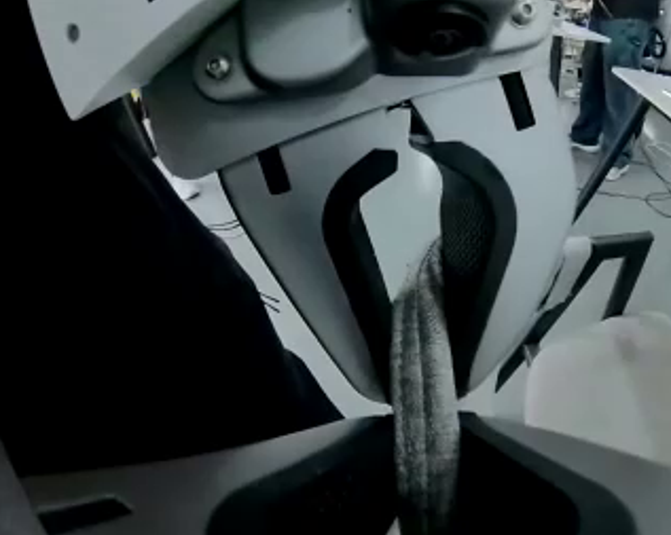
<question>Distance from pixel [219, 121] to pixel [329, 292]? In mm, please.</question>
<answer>83</answer>
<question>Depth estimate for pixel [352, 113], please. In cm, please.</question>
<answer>11.1</answer>
